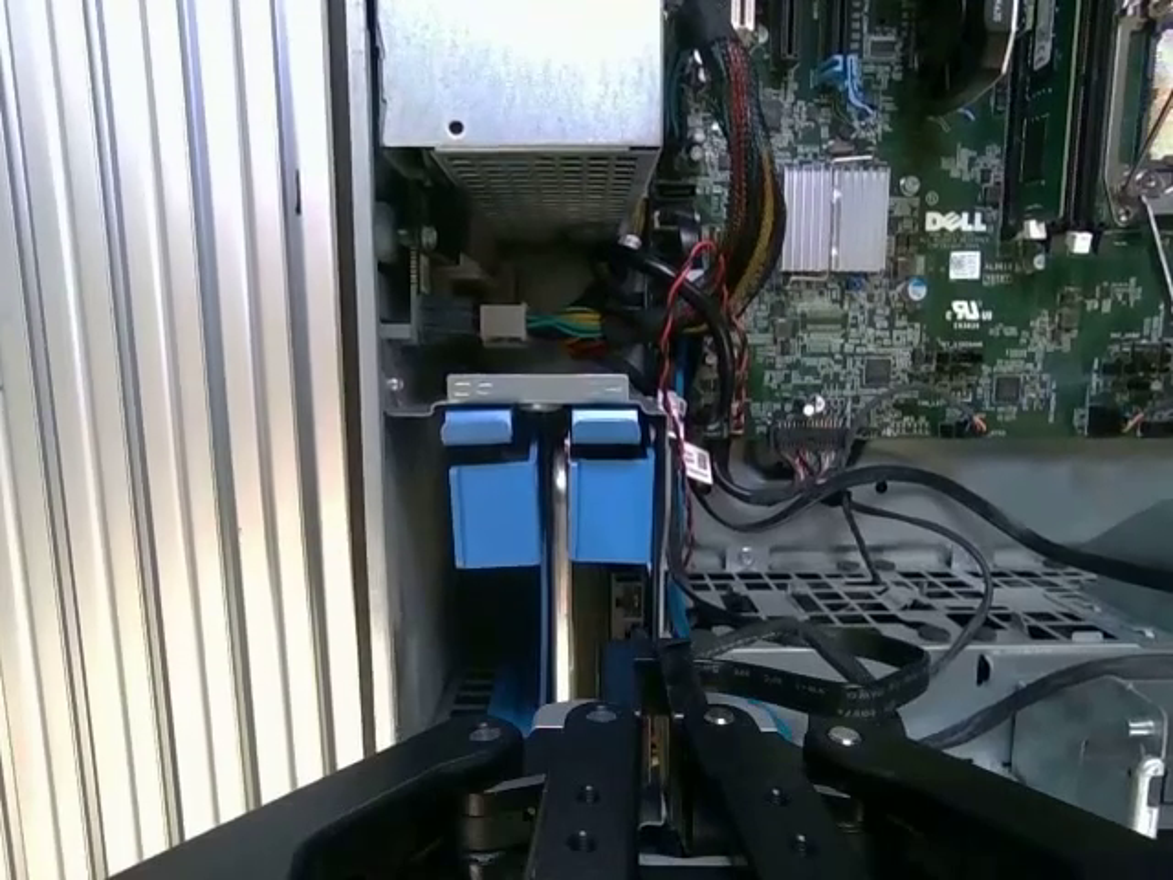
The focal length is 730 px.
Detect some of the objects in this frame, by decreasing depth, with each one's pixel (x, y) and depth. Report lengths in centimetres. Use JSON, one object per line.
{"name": "green computer motherboard", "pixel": [1034, 318], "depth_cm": 31.4}
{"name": "silver heatsink", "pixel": [838, 215], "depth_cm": 29.9}
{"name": "multicolored wire bundle", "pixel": [574, 323], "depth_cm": 24.7}
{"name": "black cooling fan", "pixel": [964, 48], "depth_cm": 24.4}
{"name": "multicolored wire bundle", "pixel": [756, 220], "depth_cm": 24.0}
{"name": "black flat cable", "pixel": [1139, 666], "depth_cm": 21.4}
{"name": "silver heatsink", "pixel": [547, 114], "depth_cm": 15.9}

